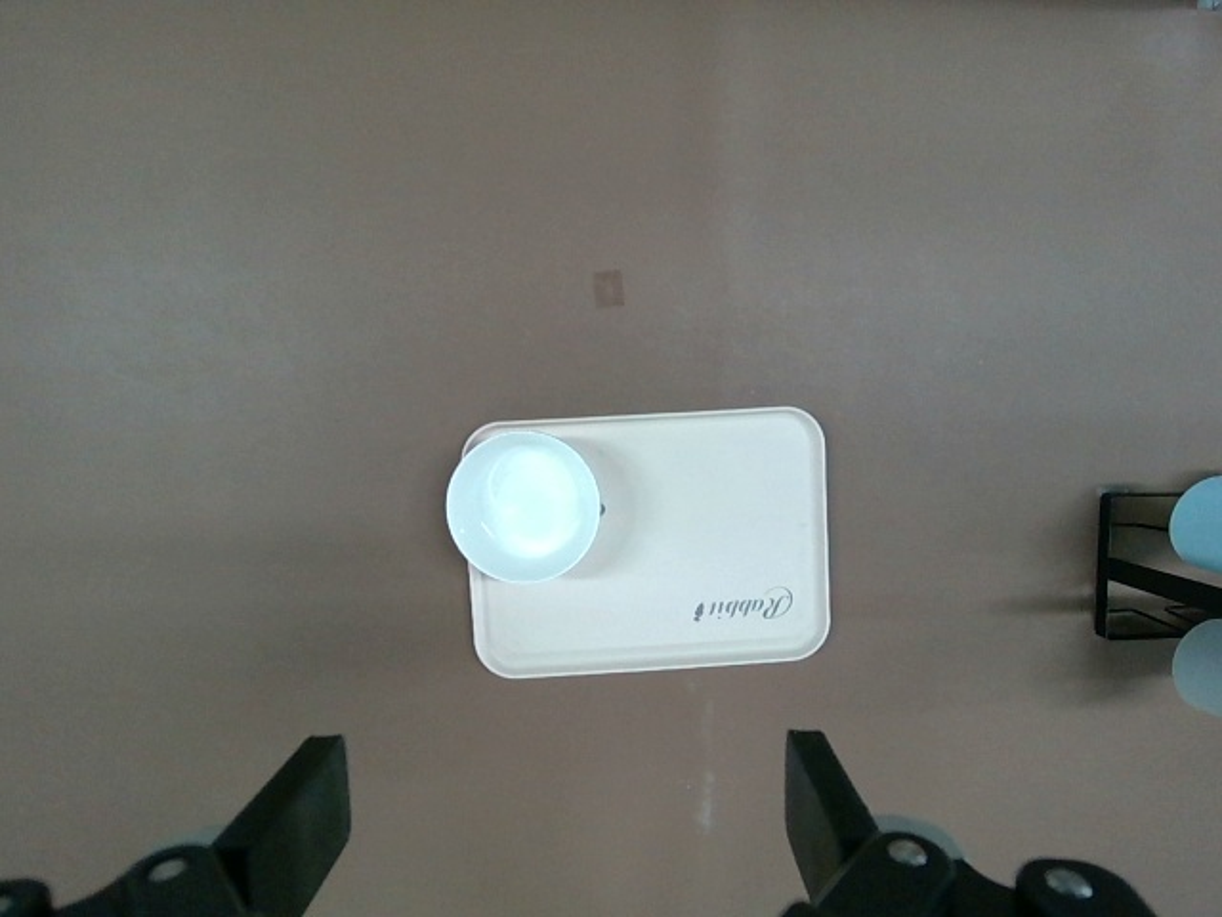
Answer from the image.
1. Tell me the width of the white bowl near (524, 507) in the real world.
Just about 11.9 centimeters.
